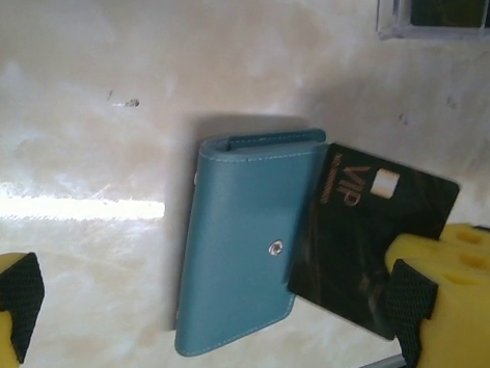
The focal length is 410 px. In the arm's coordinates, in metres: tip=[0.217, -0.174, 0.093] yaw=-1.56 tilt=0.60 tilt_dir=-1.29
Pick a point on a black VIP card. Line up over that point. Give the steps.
Black VIP card: at (372, 199)
Where the gripper would land: (99, 162)
Error right in the image ≈ 0.107 m
Error up in the image ≈ -0.024 m
Image right, in the arm's axes = (cos(yaw), sin(yaw)) = (cos(-1.56), sin(-1.56)) = (0.011, -1.000)
Image up, in the arm's axes = (-sin(yaw), cos(yaw)) = (1.000, 0.011)
Move = error right * image right + error up * image up = 0.107 * (0.011, -1.000) + (-0.024) * (1.000, 0.011) = (-0.023, -0.107) m
New position = tip + move = (0.217, -0.174) + (-0.023, -0.107) = (0.194, -0.281) m
Length of the move = sqrt((-0.023)^2 + (-0.107)^2) = 0.109 m
Lined up before moving (within 0.02 m)? 0.109 >= 0.02, so no
